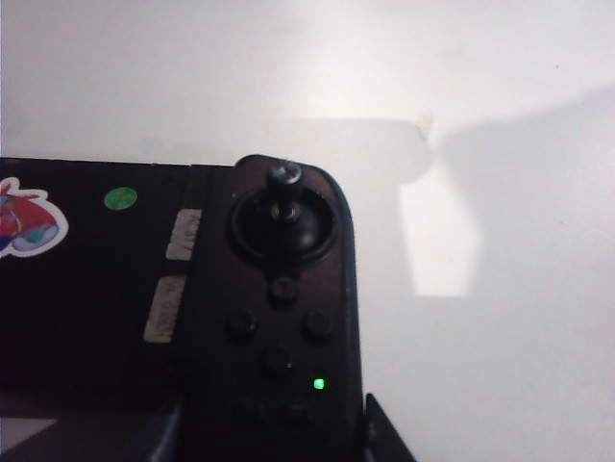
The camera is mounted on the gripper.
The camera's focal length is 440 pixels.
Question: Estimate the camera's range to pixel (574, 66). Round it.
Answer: It's 23 centimeters away.

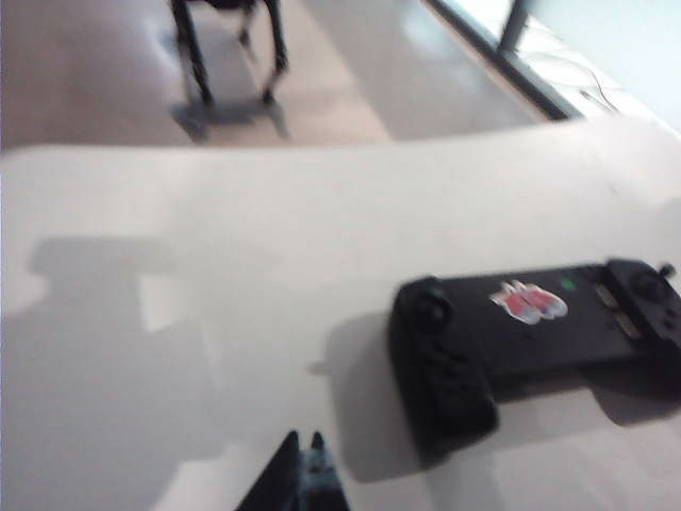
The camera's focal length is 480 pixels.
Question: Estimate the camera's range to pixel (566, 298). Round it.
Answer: It's 35 centimeters away.

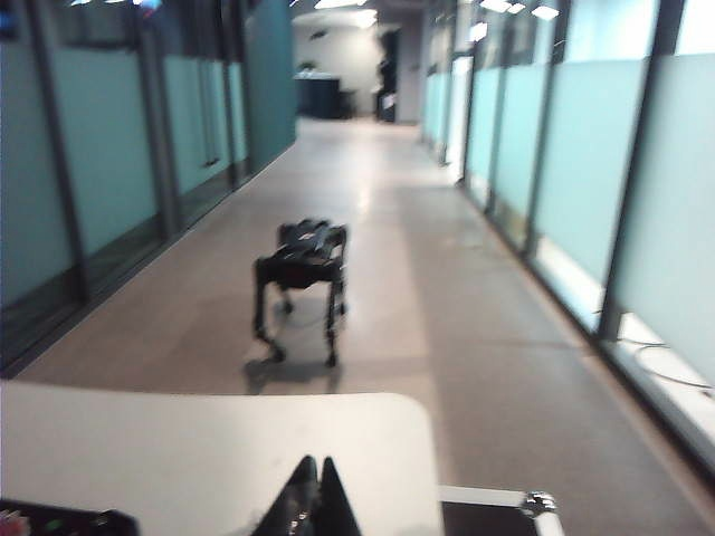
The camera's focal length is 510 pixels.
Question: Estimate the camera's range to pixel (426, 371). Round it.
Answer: It's 204 centimeters away.

